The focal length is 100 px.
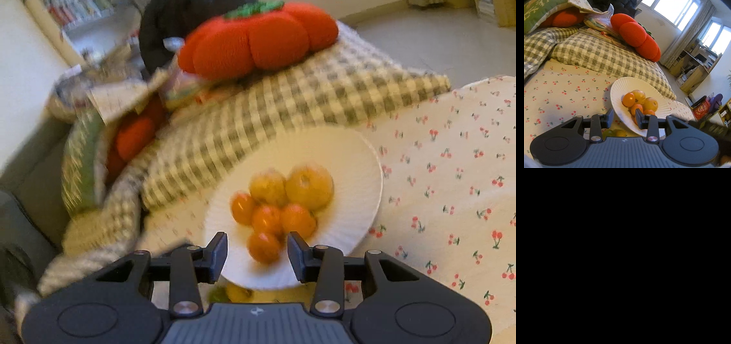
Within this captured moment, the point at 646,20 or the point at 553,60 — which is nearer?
the point at 553,60

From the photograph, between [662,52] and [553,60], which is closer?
[553,60]

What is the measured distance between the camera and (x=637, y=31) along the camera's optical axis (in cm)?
37.5

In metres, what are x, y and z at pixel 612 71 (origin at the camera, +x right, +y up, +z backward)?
(-0.044, 0.060, -0.337)

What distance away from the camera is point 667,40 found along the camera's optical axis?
2.035m

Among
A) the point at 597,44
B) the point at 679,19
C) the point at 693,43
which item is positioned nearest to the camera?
the point at 597,44

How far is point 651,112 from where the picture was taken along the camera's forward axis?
24.6 cm

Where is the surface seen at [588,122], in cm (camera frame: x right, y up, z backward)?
(-3.8, -3.6, -9.2)

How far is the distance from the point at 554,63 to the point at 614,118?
0.871 feet

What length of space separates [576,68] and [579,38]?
0.129 meters

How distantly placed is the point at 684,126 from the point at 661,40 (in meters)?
2.474

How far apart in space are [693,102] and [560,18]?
226.4 centimetres

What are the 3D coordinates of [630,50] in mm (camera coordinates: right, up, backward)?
(28, 191, -459)

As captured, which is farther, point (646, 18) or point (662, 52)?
point (662, 52)

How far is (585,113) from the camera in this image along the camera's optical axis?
0.211m

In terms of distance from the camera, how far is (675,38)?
197.8 centimetres

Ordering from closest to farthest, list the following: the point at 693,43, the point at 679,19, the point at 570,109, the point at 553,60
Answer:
the point at 570,109 < the point at 553,60 < the point at 679,19 < the point at 693,43

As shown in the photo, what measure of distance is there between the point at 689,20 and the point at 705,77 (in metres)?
1.544

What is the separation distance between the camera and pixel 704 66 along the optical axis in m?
1.347

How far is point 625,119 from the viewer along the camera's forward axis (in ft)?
0.692

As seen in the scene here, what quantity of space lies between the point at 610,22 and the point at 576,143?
507mm

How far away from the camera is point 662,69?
2.091m

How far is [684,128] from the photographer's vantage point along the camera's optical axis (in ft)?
0.231
